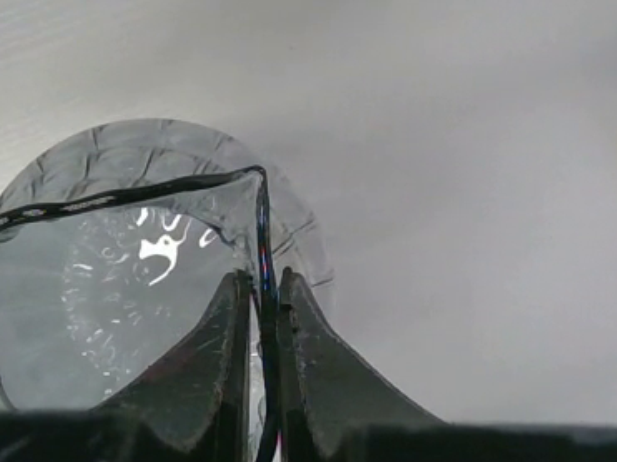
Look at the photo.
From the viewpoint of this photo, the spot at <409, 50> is 28cm away.
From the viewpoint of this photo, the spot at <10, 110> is 26cm away.
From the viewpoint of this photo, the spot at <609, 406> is 32cm away.
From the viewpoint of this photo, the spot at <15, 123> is 27cm away.
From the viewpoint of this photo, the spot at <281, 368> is 9cm away.
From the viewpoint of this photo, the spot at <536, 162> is 30cm away.
